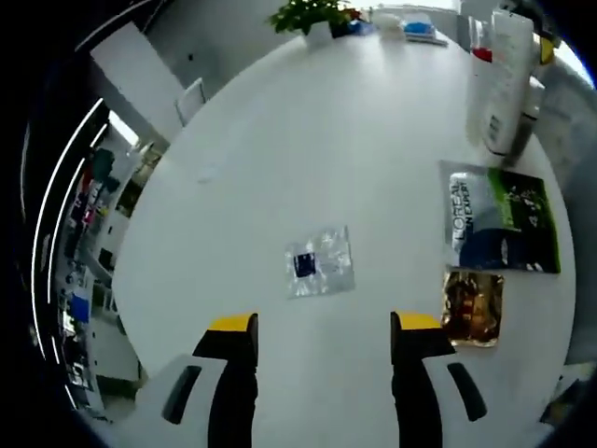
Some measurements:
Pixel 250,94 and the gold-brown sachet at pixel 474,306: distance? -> 70.6 centimetres
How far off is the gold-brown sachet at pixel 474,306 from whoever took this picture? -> 11.6 centimetres
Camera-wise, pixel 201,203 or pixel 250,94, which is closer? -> pixel 201,203
